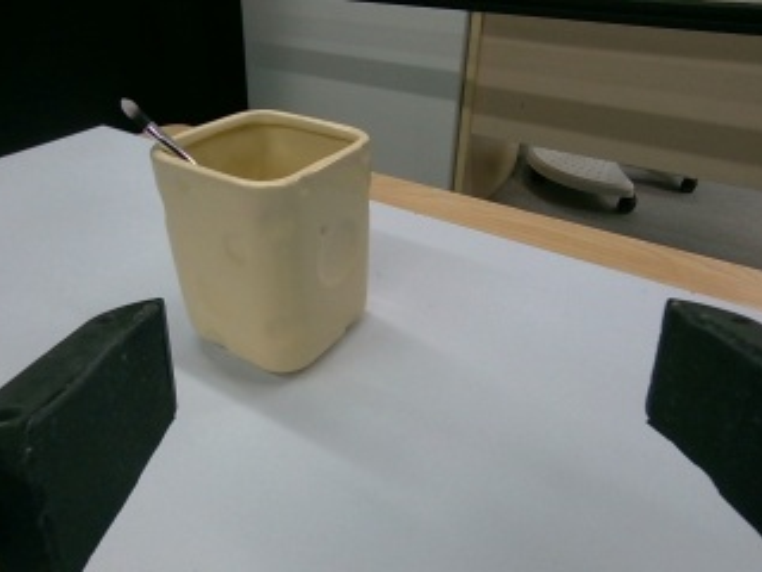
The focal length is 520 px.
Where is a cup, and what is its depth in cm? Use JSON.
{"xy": [263, 234], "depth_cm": 21.3}
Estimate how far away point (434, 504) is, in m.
0.209
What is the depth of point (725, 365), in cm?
7.6
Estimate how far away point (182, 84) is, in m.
1.438
